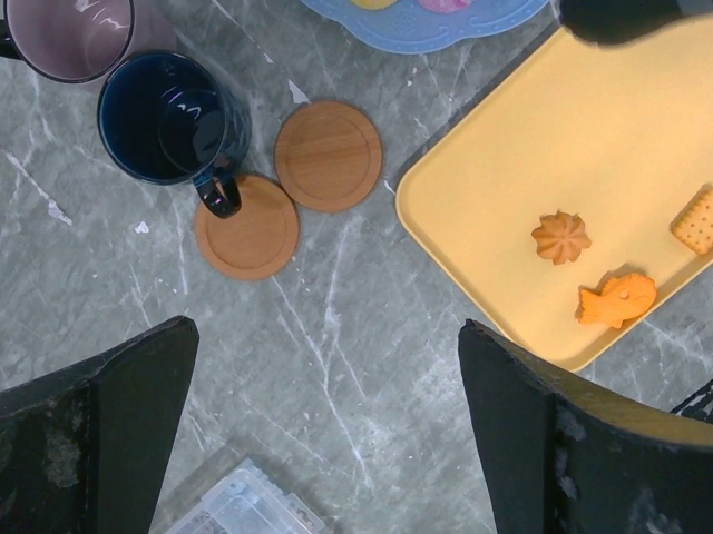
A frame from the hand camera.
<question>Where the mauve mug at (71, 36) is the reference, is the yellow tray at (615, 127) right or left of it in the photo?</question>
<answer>right</answer>
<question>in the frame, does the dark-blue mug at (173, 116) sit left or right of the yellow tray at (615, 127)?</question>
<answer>left</answer>
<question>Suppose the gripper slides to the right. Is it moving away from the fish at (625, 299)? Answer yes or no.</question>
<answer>no</answer>
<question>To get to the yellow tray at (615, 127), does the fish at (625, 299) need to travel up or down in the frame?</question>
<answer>up</answer>
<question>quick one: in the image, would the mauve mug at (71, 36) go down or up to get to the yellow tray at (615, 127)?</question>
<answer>down</answer>
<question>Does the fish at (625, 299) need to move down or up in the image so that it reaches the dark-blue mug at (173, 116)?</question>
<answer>up</answer>
